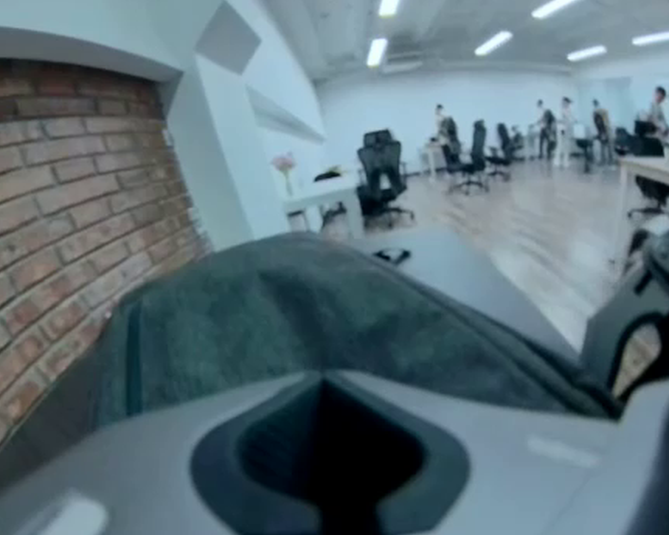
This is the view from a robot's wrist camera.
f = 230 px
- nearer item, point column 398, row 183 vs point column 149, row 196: point column 149, row 196
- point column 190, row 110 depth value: 25 in
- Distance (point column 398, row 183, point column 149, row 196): 101 in
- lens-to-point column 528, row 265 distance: 60 in
